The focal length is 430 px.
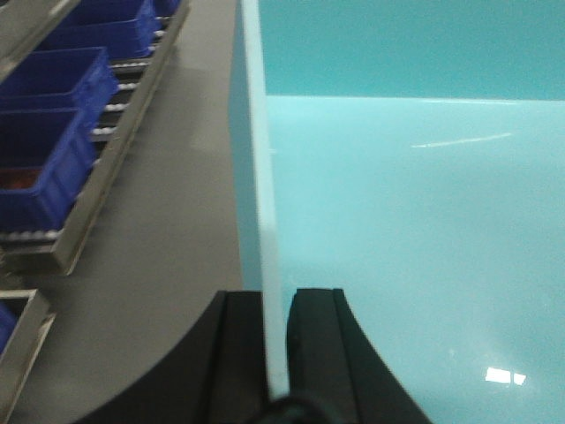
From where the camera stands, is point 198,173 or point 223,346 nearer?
point 223,346

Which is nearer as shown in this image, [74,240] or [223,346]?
[223,346]

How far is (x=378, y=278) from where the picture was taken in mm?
213

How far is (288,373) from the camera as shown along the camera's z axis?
0.086 m

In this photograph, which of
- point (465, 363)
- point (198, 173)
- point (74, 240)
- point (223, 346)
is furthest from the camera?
point (198, 173)

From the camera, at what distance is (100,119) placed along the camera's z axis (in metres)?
1.580

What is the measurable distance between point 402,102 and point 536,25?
0.072 metres

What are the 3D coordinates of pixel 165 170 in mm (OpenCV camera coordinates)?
(-421, -85, 1721)

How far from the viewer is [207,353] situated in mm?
85

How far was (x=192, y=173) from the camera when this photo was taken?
1.717 metres

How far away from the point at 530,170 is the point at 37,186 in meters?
1.141

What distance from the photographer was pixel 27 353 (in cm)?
113.0

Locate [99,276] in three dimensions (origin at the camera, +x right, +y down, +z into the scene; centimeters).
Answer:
(-56.2, 27.4, 142.4)

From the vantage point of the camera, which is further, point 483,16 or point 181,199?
point 181,199

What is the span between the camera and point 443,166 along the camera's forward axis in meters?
0.229

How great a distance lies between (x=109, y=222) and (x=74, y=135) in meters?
0.383

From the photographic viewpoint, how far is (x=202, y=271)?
1.457m

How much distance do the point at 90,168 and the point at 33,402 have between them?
67.8cm

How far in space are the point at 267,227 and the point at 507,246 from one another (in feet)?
0.537

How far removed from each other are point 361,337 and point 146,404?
0.148ft

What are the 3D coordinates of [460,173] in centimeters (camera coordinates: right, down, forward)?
(9.8, -1.0, 22.9)

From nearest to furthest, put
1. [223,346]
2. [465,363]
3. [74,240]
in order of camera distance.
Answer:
[223,346] < [465,363] < [74,240]

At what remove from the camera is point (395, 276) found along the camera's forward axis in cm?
21.4
